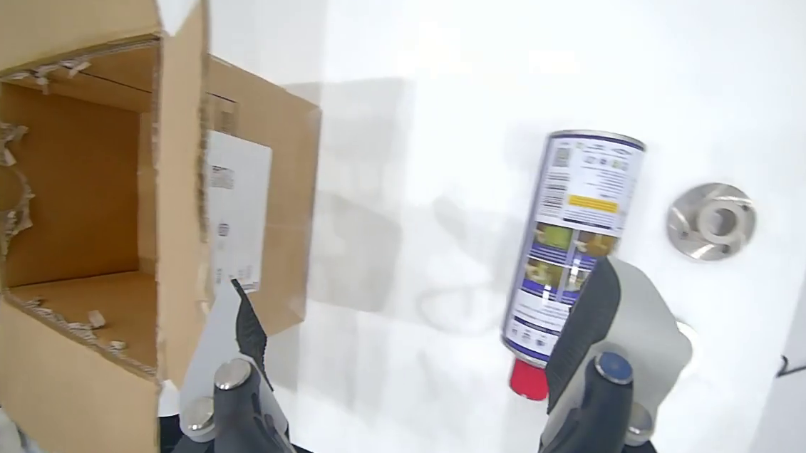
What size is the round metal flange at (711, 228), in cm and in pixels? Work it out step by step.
True size ≈ 5.6 cm
Endpoints: (711, 183), (711, 260)
Size in the image = 260 - 183 = 77 px
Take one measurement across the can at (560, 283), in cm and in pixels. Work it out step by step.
True size ≈ 16.5 cm
Endpoints: (540, 367), (599, 132)
Size in the image = √((599 - 540)² + (367 - 132)²) = 242 px
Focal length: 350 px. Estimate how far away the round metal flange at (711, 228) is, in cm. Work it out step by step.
Distance from the camera = focal length · true size / size in the image = 350 · 5.6 / 77 = 25.5 cm
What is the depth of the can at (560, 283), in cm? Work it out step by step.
Distance from the camera = focal length · true size / size in the image = 350 · 16.5 / 242 = 23.9 cm
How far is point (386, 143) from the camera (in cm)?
33.5
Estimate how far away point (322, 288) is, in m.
0.38
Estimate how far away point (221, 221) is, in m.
0.26
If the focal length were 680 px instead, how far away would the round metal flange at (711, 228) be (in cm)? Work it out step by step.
Distance from the camera = focal length · true size / size in the image = 680 · 5.6 / 77 = 49.5 cm
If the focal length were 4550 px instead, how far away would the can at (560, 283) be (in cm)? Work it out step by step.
Distance from the camera = focal length · true size / size in the image = 4550 · 16.5 / 242 = 310.2 cm
